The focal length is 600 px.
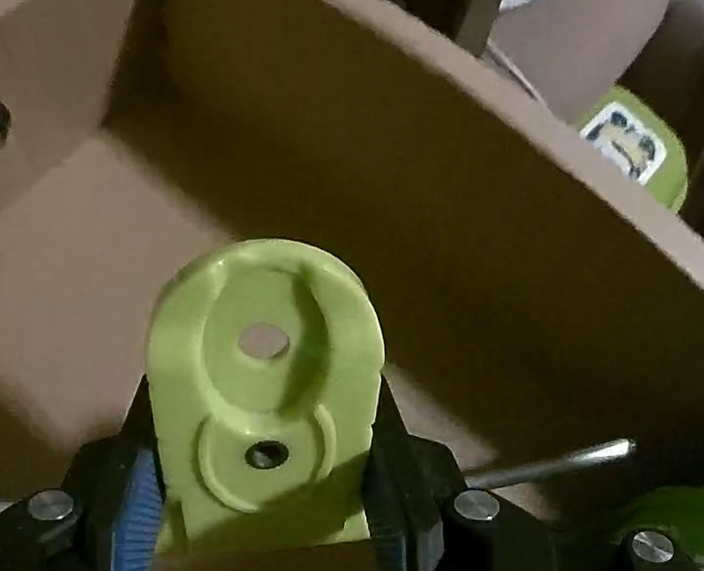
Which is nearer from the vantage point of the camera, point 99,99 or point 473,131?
point 473,131

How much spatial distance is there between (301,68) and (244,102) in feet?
0.134

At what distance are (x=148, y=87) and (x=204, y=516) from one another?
0.190m

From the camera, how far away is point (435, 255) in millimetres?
213

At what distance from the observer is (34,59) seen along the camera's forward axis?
0.165 m

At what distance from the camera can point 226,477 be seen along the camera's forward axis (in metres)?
0.092

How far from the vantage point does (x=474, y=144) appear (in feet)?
0.538

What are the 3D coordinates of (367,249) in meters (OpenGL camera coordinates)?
(0.006, 0.013, -0.226)

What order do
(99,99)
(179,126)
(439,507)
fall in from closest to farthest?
(439,507) → (99,99) → (179,126)

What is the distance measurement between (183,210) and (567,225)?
13.8 centimetres

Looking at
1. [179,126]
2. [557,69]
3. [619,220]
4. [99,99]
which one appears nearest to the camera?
[619,220]

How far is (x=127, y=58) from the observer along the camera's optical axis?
0.672 feet

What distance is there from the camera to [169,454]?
0.091 meters

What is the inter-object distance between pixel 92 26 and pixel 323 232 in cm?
11.4

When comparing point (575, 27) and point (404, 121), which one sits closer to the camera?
point (404, 121)

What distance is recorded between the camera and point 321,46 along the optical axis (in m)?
0.172

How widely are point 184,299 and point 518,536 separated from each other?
58 millimetres

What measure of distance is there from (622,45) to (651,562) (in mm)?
767

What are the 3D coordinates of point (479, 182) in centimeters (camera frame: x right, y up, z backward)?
(3.8, 3.0, -17.4)

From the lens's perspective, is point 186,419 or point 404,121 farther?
point 404,121

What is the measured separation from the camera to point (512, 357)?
220mm

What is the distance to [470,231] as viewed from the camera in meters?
0.193

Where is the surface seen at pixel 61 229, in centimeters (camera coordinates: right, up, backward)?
(-10.9, 2.1, -20.8)
